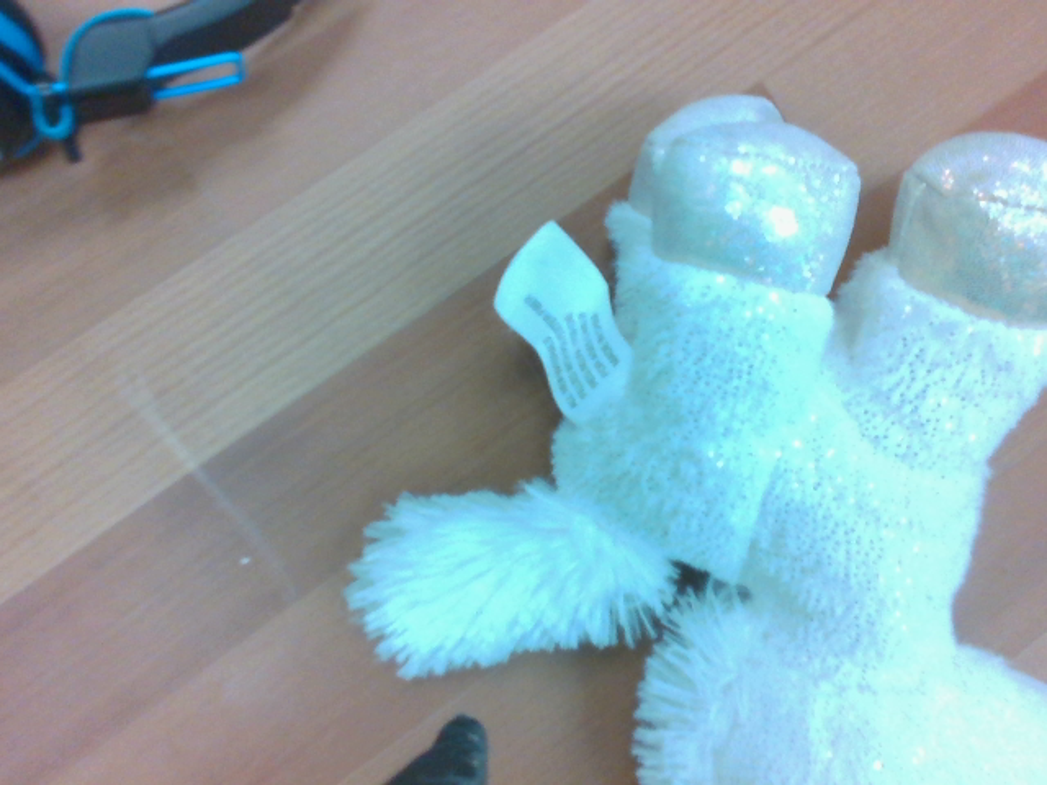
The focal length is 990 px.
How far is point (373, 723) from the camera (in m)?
0.30
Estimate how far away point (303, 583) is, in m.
0.30
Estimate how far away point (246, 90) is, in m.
0.30
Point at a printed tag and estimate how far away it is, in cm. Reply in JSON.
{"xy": [565, 324], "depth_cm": 27.0}
